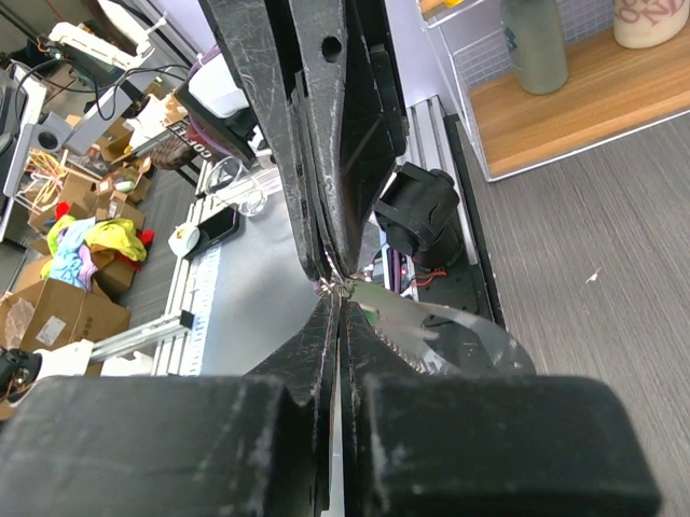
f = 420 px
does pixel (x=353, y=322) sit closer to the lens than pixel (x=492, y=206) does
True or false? True.
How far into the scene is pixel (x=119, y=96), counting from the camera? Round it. 61 cm.
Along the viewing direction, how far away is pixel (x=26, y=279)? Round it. 275 cm.
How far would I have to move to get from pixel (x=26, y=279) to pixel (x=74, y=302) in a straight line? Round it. 99 cm.
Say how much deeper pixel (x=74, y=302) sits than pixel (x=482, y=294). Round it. 161 cm.
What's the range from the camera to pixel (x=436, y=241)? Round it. 48 cm.
